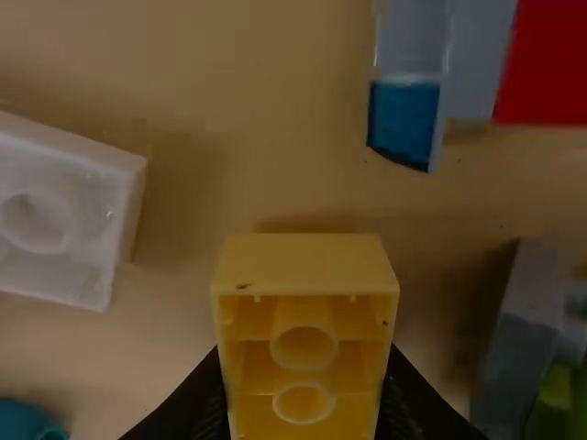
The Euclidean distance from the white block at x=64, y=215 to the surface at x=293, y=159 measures 5 cm.
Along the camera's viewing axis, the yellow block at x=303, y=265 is 7 cm out.
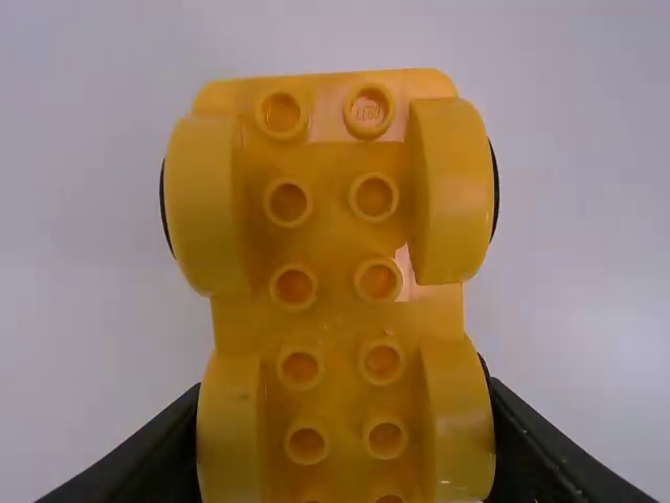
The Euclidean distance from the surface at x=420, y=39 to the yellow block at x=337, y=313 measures 12 cm.
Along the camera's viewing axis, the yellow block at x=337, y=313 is 8 cm out.
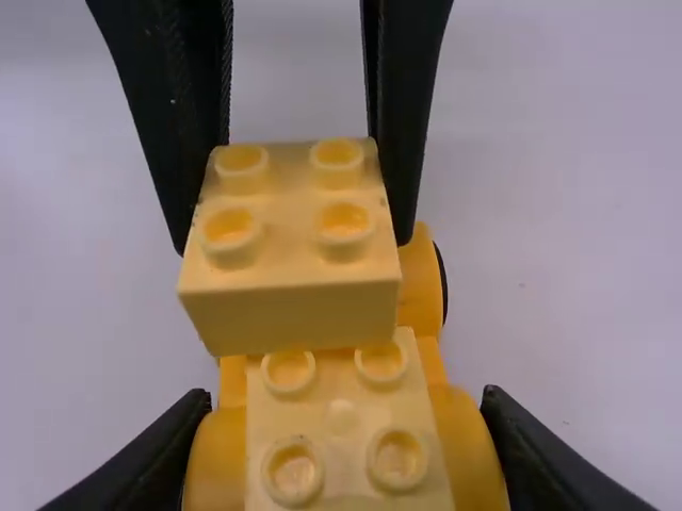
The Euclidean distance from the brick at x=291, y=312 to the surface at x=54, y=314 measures 10 cm.
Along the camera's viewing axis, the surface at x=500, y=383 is 11 cm out.
